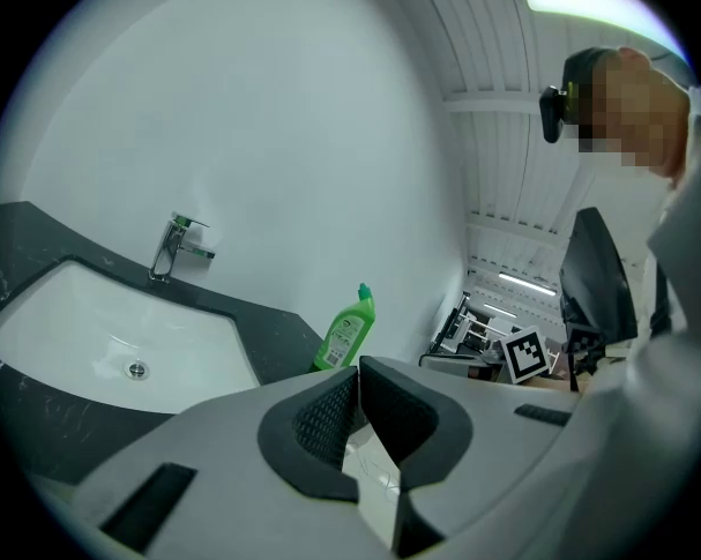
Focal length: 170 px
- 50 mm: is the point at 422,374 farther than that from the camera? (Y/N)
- Y.
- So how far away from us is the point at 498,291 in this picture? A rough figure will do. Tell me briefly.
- Roughly 3901 mm from the viewpoint.
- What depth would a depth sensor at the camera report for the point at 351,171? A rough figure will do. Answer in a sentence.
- The depth is 647 mm.
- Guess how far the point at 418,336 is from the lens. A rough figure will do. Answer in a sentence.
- The point at 418,336 sits about 2269 mm away.
